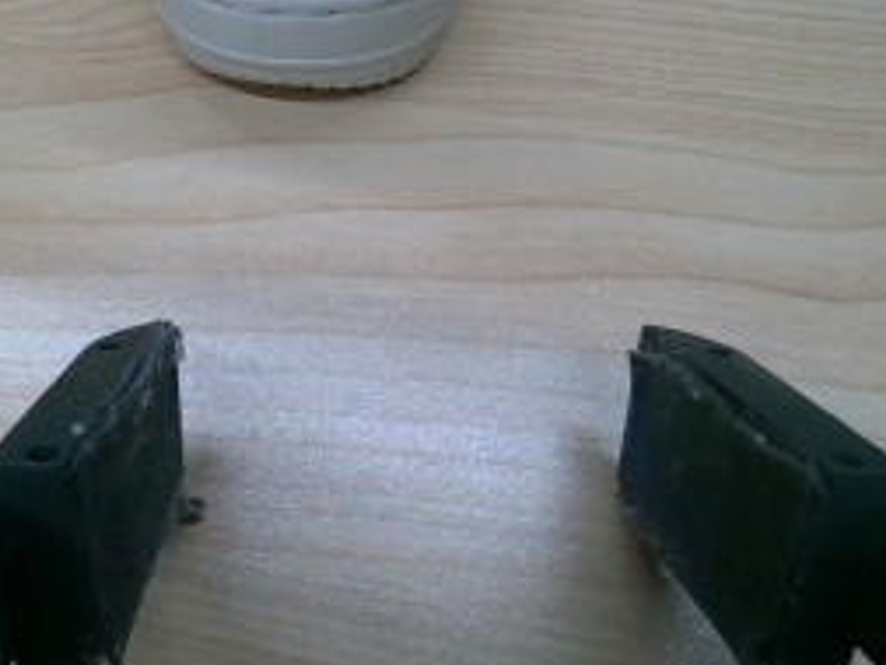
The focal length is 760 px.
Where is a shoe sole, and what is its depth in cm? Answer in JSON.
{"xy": [330, 36], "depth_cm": 12.7}
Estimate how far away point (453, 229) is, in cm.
12.8
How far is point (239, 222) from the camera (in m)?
0.128
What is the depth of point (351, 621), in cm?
9.8
